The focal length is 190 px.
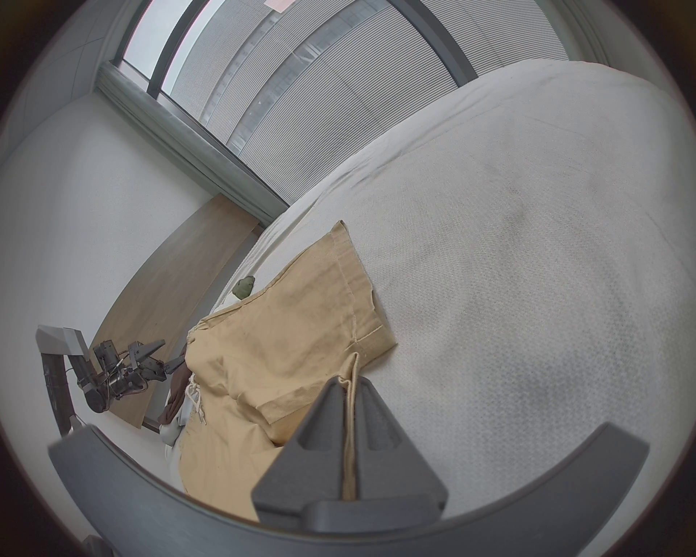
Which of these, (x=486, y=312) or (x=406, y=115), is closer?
(x=486, y=312)

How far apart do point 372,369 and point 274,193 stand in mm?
1412

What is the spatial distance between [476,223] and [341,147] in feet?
3.748

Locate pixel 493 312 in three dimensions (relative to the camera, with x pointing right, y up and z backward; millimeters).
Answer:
(72, -16, -77)

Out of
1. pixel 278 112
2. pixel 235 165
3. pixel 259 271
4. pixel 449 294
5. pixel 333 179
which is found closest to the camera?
pixel 449 294

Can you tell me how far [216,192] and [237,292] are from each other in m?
1.172

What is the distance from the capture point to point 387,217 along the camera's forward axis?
210 mm

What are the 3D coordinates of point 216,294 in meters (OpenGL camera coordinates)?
(-0.777, -0.089, -0.978)

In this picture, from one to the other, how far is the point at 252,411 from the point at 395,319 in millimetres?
136

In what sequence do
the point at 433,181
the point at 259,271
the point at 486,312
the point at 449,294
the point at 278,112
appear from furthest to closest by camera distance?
the point at 278,112 → the point at 259,271 → the point at 433,181 → the point at 449,294 → the point at 486,312

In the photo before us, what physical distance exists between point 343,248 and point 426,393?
182 millimetres

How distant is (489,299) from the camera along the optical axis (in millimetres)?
82

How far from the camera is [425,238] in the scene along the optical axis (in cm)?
14.6

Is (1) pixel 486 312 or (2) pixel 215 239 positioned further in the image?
(2) pixel 215 239

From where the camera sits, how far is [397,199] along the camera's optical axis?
0.718ft

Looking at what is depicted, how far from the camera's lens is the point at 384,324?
0.379 ft

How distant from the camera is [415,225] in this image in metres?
0.165

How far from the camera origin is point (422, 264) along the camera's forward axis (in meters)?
0.131

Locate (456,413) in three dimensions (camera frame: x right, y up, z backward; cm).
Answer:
(4.7, -5.8, -6.3)

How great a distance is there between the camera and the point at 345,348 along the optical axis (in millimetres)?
120

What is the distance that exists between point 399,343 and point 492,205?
12.1 centimetres

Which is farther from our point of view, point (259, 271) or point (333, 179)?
point (333, 179)

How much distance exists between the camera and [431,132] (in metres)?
0.302
